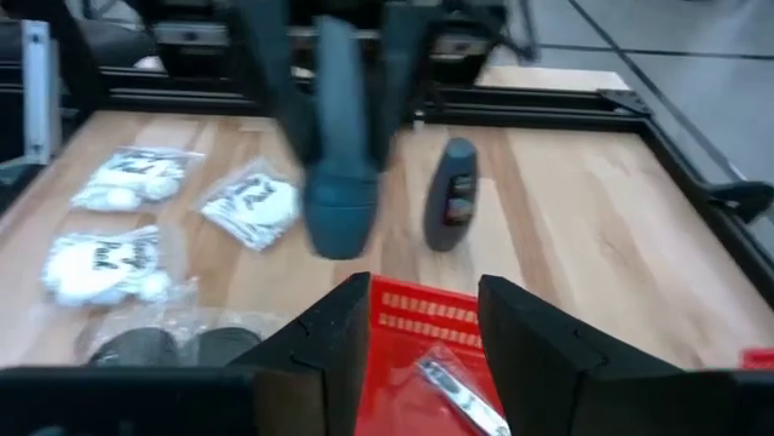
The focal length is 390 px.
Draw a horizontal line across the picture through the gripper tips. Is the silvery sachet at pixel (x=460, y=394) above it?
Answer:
No.
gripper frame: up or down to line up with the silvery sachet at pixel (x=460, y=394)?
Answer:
Down.
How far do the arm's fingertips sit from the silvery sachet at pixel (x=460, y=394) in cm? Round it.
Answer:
20 cm.
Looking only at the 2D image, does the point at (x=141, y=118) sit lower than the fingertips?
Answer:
No.
